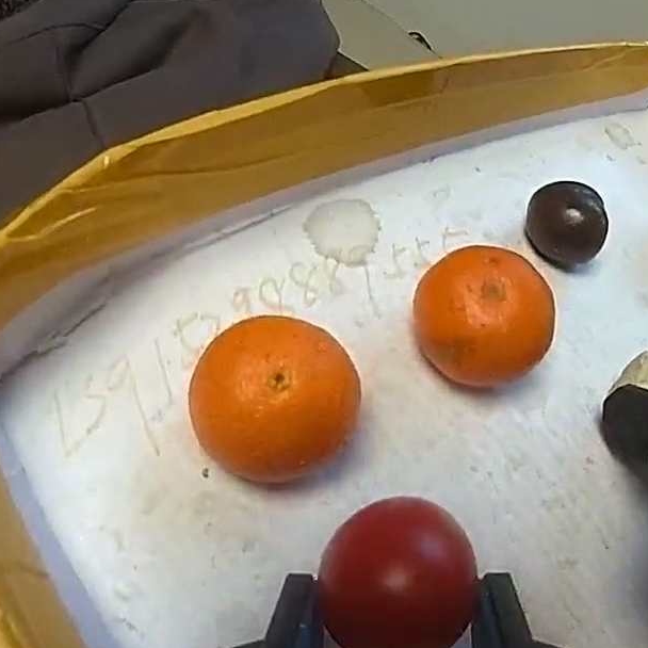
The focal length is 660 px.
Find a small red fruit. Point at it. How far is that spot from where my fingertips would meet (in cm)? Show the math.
Where the fingertips would meet: pixel (391, 593), depth ≈ 13.1 cm
Small red fruit: pixel (400, 582), depth ≈ 10.6 cm
Ahead = object depth - fingertip depth = 10.6 - 13.1 = -2.5 cm
Right of the fingertips ≈ 0.1 cm
Down from the fingertips ≈ -0.8 cm
Straight-line distance = √(ahead² + right² + down²) = √((-2.5)² + 0.1² + (-0.8)²) = 2.6 cm
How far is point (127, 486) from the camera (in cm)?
13.4
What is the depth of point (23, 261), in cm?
11.3
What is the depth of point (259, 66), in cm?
56.9
